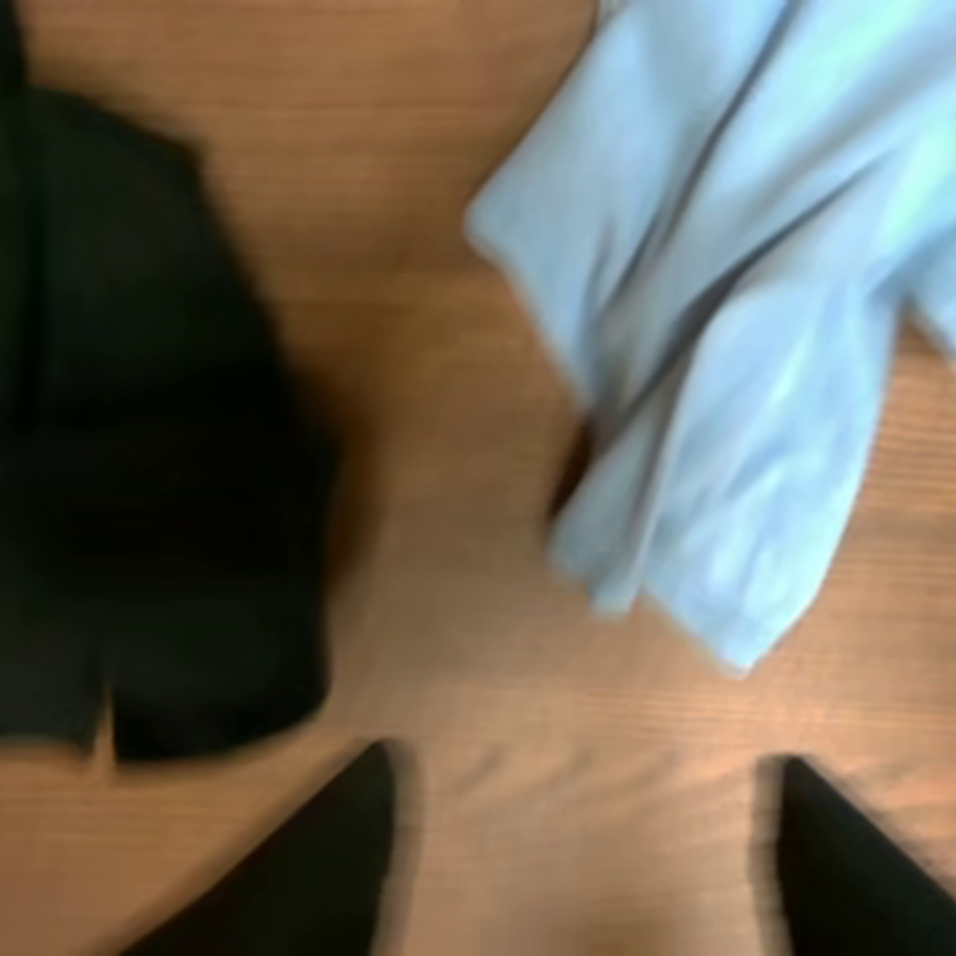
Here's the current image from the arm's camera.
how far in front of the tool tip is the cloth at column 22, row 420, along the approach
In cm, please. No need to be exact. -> 16
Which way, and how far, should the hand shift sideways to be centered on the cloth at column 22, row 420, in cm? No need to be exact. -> 16 to the left
